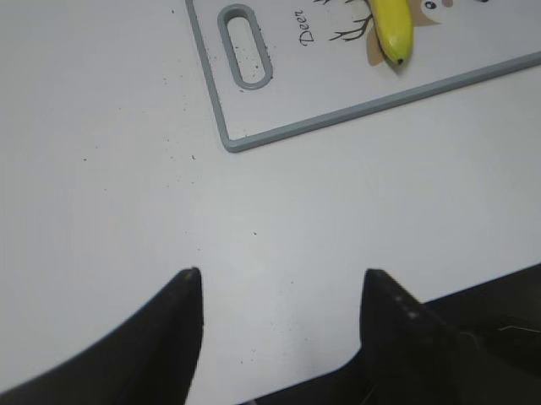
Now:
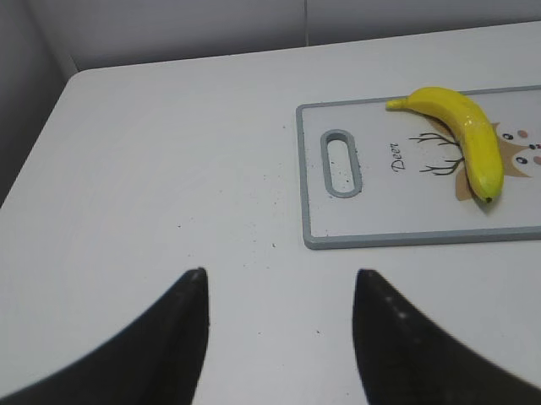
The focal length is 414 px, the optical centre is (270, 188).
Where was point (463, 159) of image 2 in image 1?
[372, 17]
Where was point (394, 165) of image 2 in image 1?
[302, 38]
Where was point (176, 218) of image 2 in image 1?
[78, 150]
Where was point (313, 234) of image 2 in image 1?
[231, 138]
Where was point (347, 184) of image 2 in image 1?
[257, 70]
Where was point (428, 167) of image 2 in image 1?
[337, 33]
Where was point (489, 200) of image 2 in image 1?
[401, 61]
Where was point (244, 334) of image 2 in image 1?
[184, 255]
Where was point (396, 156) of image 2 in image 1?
[302, 26]
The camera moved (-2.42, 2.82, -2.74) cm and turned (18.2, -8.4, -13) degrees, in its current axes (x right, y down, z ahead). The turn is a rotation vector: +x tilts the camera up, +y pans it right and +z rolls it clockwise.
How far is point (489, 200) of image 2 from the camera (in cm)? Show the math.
Match in image 1: (401, 61)
Lens distortion: small
Without the rotation = (401, 61) rotated by (-18.2, 8.4, 13) degrees = (477, 232)
Disparity in y = 232 − 200 = 32 px
Pixels from centre = 232 − 188 = 44 px
Depth = (focal length × move down − pixels from centre × move ahead) / disparity = (414 × 2.82 − 44 × (-2.74)) / 32 = (1167.48 − (-120.56)) / 32 = 1288.04 / 32 = 40.3 cm
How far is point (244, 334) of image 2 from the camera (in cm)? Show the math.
Match in image 1: (184, 255)
Lens distortion: small
Without the rotation = (184, 255) rotated by (-18.2, 8.4, 13) degrees = (211, 381)
Disparity in y = 381 − 334 = 47 px
Pixels from centre = 381 − 188 = 193 px
Depth = (focal length × move down − pixels from centre × move ahead) / disparity = (414 × 2.82 − 193 × (-2.74)) / 47 = (1167.48 − (-528.82)) / 47 = 1696.3 / 47 = 36.1 cm
